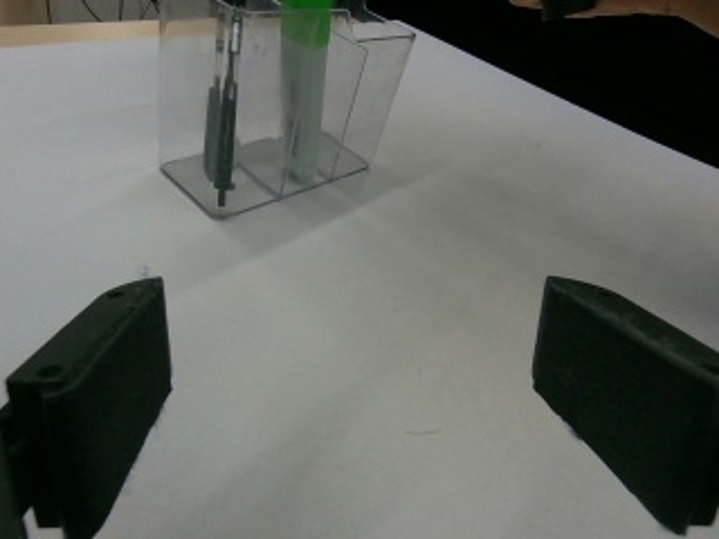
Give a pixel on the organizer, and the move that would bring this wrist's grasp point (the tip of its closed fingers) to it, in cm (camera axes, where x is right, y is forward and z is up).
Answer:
(367, 77), offset (0.5, 14.7, 11.0)

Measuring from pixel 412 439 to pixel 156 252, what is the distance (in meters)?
0.137

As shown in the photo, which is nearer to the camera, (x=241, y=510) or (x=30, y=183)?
(x=241, y=510)

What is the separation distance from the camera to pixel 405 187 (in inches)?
12.69

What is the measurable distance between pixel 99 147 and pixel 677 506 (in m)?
0.291

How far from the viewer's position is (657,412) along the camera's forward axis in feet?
0.247

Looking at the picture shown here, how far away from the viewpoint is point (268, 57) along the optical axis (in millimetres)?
201

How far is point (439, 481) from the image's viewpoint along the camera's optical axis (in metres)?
0.173

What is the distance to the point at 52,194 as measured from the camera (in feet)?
0.739

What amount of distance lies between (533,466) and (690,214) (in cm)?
31.7

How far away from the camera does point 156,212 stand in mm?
236

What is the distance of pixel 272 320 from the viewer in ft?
0.675

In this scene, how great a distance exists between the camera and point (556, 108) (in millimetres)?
529

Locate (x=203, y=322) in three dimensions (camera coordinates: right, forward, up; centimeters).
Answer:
(-6.4, 19.4, -2.2)

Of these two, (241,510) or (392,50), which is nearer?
(241,510)

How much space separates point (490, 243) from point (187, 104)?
0.611 ft

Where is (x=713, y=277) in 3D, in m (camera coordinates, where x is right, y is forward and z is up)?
(0.230, 0.340, -0.005)

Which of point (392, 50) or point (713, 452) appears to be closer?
point (713, 452)
